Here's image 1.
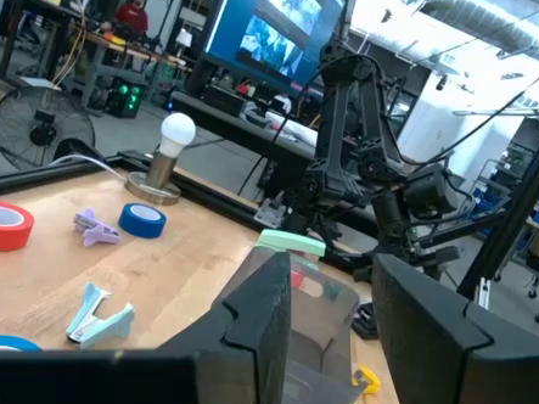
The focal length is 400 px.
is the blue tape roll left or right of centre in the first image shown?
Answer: left
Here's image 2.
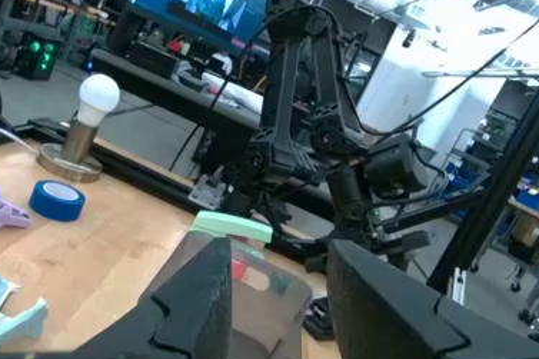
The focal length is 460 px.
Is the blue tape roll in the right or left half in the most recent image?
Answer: left
